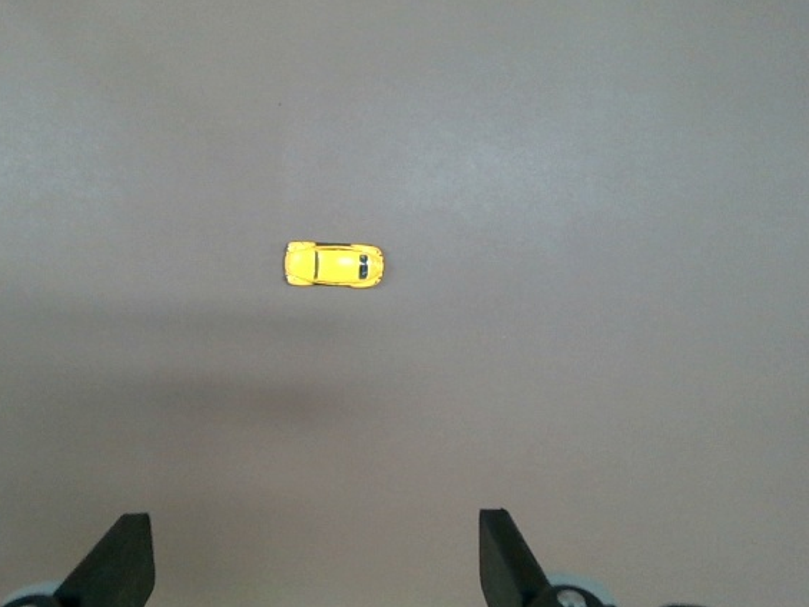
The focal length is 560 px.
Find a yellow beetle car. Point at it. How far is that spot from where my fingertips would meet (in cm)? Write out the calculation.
Where the fingertips would meet: at (317, 518), depth ≈ 16.4 cm
Yellow beetle car: at (314, 264), depth ≈ 58.5 cm
Ahead = object depth - fingertip depth = 58.5 - 16.4 = 42.1 cm
Right of the fingertips ≈ -3.1 cm
Down from the fingertips ≈ -11.6 cm
Straight-line distance = √(ahead² + right² + down²) = √(42.1² + (-3.1)² + (-11.6)²) = 43.8 cm
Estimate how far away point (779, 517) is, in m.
0.632
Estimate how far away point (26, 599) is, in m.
0.110
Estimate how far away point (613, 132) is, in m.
0.572
